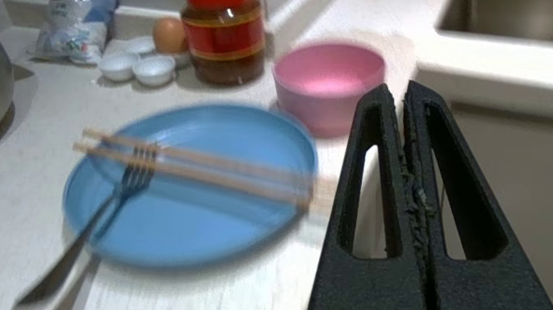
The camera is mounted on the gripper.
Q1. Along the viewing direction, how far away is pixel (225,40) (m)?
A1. 0.568 metres or so.

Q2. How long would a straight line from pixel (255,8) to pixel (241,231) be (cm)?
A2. That's roughly 27.2 centimetres.

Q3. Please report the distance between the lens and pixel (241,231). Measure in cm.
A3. The camera is 40.7 centimetres from pixel (241,231).

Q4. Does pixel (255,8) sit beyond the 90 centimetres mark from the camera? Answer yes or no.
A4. no

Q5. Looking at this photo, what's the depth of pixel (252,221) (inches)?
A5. Approximately 16.3 inches.

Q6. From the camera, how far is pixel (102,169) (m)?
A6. Looks like 0.470 metres.

